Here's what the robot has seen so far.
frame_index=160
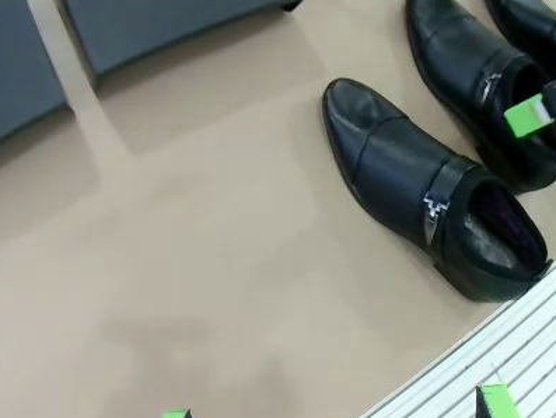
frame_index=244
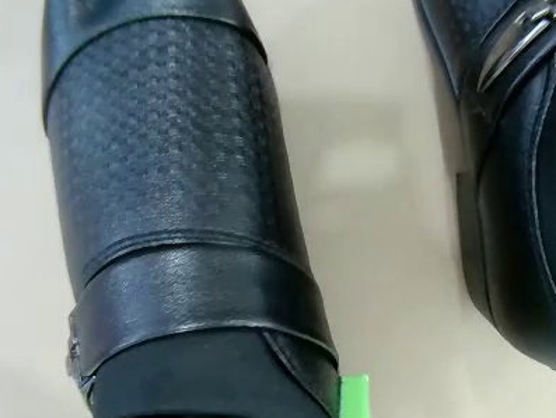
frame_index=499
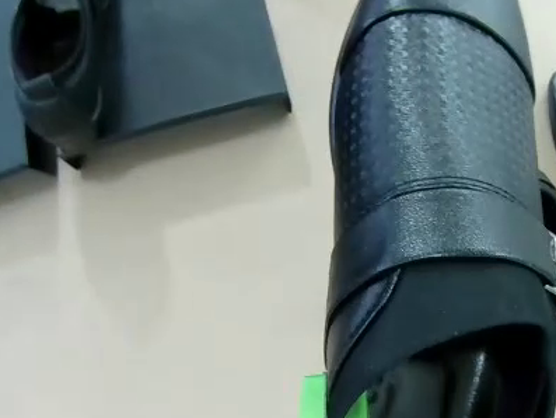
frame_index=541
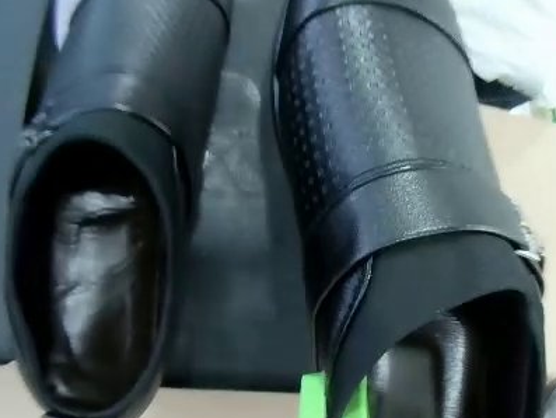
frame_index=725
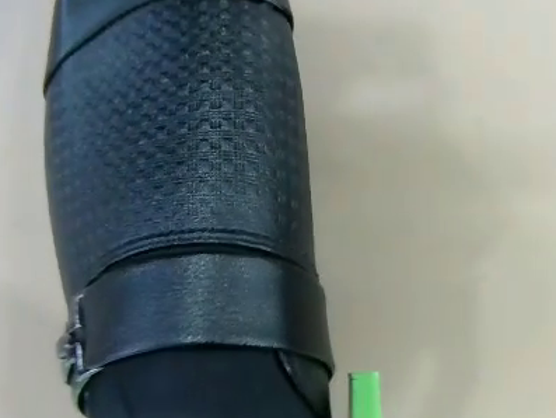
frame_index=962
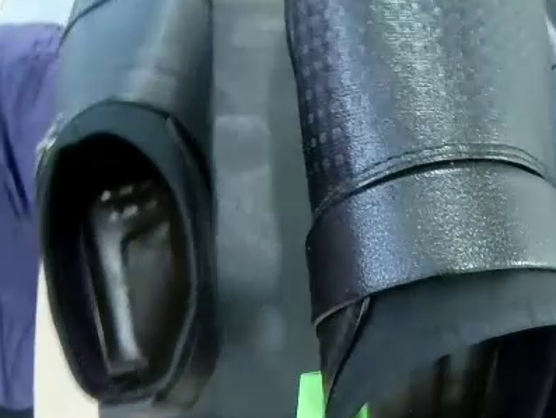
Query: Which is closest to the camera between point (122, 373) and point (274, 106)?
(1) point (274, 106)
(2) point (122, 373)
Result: 2
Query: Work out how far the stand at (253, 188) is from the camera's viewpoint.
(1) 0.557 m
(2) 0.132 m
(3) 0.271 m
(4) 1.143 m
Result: 3
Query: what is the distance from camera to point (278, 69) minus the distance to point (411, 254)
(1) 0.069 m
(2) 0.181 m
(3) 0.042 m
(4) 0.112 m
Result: 2
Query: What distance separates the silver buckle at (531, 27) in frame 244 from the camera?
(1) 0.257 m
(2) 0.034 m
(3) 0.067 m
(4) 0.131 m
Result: 4
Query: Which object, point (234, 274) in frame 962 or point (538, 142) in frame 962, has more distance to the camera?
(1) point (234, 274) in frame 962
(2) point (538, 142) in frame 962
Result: 1
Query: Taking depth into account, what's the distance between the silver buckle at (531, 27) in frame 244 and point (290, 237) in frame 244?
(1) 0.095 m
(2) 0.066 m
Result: 1
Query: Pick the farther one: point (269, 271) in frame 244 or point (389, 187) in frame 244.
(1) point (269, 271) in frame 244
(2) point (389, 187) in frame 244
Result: 2
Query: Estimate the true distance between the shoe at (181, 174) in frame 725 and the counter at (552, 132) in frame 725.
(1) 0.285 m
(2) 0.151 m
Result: 2
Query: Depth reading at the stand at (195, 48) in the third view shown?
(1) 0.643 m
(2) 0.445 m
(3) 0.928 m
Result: 2
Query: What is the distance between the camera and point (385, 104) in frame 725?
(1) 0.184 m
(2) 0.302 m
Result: 1
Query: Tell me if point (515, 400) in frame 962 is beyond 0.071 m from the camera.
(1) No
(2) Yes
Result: 2
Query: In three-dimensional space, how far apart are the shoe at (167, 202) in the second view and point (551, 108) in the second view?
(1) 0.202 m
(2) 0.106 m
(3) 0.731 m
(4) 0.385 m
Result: 2
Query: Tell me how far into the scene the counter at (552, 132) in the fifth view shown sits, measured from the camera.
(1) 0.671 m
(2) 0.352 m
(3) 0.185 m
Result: 3
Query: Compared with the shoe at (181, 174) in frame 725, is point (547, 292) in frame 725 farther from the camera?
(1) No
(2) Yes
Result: 2
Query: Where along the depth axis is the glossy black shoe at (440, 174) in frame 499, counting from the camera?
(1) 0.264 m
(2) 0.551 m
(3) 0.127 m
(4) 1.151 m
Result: 3
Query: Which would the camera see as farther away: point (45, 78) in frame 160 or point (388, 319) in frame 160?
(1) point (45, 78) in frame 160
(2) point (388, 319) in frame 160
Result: 2
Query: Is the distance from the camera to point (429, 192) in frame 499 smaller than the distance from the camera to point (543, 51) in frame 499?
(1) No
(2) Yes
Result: 2
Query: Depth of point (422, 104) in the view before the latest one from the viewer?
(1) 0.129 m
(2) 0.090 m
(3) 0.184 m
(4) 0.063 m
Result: 3
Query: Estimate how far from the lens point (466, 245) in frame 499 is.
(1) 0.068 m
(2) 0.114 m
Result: 2
